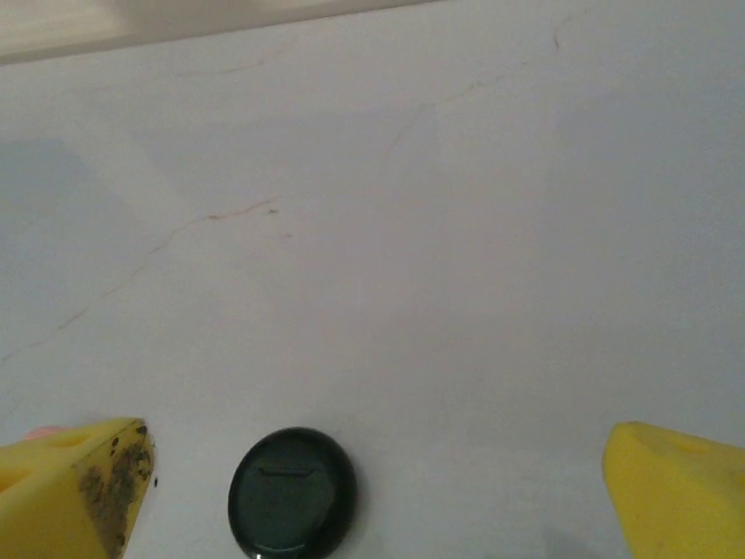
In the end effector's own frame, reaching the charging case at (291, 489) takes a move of 3.0 cm left, 6.8 cm down and 4.3 cm forward.
